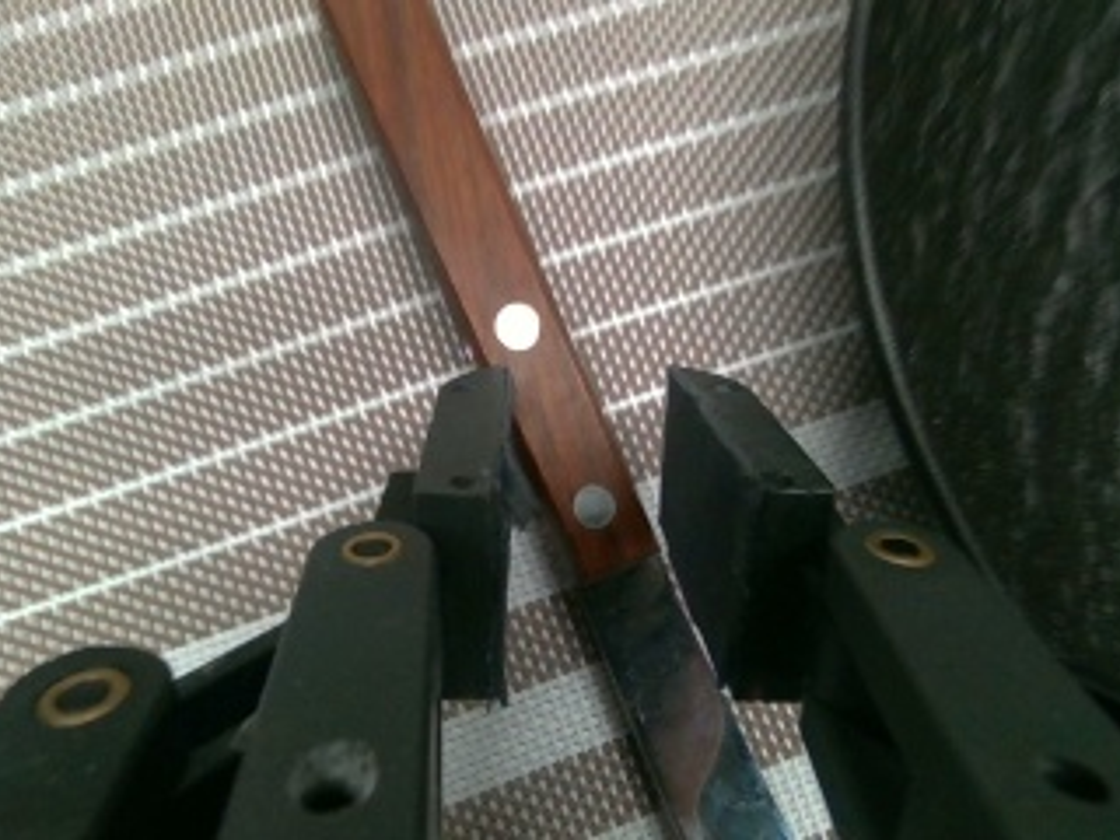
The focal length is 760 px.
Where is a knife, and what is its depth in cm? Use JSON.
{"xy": [715, 796], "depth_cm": 10.5}
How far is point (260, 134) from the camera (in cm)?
12.1
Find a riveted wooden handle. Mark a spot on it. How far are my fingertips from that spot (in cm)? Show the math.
Where the fingertips would meet: pixel (578, 433), depth ≈ 11.2 cm
Riveted wooden handle: pixel (390, 40), depth ≈ 11.2 cm
Forward = object depth - fingertip depth = 11.2 - 11.2 = 0.0 cm
Right of the fingertips ≈ -2.8 cm
Down from the fingertips ≈ -5.8 cm
Total distance = √(forward² + right² + down²) = √(0.0² + (-2.8)² + (-5.8)²) = 6.4 cm
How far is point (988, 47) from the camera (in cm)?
10.8
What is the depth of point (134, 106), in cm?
12.1
